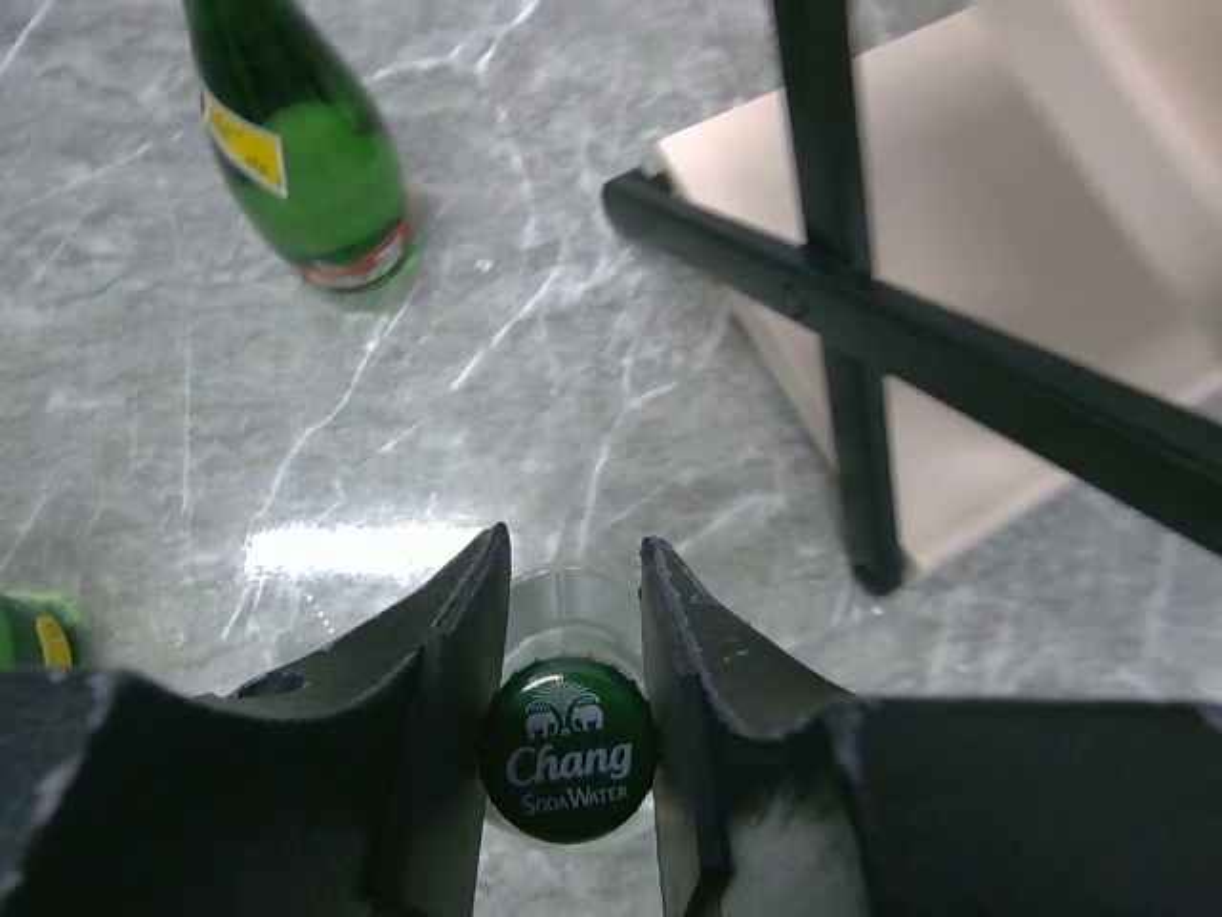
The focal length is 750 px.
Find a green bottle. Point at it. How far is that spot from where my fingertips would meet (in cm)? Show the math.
Where the fingertips would meet: at (578, 552), depth ≈ 14.9 cm
Green bottle: at (302, 148), depth ≈ 26.3 cm
Forward = object depth − fingertip depth = 26.3 − 14.9 = 11.4 cm
Right of the fingertips ≈ -10.3 cm
Down from the fingertips ≈ -13.0 cm
Straight-line distance = √(forward² + right² + down²) = √(11.4² + (-10.3)² + (-13.0)²) = 20.1 cm
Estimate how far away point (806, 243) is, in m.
0.262
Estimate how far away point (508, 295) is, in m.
0.373
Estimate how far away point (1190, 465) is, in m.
0.154
